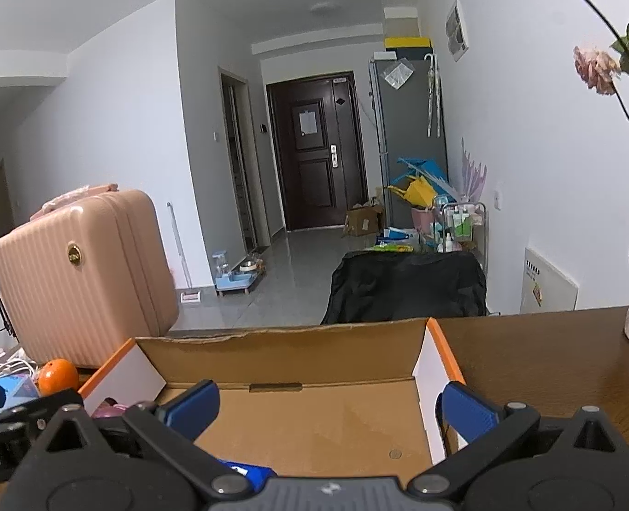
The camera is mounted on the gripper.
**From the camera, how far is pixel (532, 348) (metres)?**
0.33

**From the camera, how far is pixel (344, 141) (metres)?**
4.35

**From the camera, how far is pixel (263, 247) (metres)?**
4.00

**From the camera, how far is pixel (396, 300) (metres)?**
1.06

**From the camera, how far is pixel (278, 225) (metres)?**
4.59

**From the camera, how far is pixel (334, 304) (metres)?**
1.06

